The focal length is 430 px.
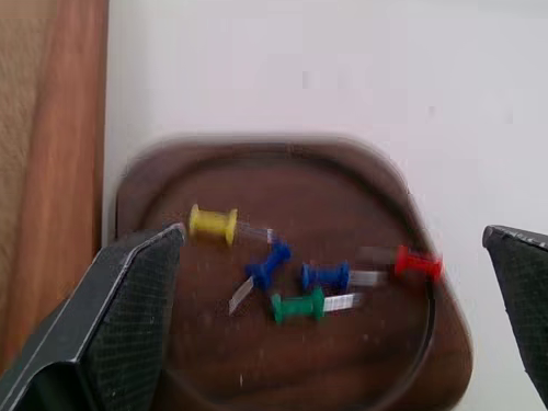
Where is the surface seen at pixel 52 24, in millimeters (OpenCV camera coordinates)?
(-84, -69, 162)

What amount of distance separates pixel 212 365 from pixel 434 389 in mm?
60

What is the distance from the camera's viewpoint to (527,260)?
0.085 m

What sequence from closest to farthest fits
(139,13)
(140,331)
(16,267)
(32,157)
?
(140,331) → (16,267) → (32,157) → (139,13)

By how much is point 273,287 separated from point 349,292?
2.2 cm

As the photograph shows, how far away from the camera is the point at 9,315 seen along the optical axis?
0.097m

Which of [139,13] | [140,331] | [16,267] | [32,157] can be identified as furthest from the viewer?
[139,13]

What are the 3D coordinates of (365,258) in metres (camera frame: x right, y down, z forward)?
(0.028, 0.016, 0.133)

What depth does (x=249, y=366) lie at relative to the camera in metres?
0.106

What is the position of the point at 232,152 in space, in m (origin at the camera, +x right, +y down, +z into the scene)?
(-0.014, -0.017, 0.144)

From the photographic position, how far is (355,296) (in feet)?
0.409

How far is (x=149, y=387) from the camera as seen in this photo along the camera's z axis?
0.260 feet

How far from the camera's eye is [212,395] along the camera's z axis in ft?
0.332

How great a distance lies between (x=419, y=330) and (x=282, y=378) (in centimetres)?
4.4

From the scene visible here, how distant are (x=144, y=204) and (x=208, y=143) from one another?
1.67 inches

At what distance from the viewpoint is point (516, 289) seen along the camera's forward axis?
89 mm

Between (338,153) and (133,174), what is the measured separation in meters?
0.072

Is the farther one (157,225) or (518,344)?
(157,225)

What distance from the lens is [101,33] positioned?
0.543 feet

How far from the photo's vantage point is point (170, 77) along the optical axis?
0.172 metres

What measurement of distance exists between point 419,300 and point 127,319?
9.0 centimetres

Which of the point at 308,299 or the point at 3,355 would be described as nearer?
the point at 3,355
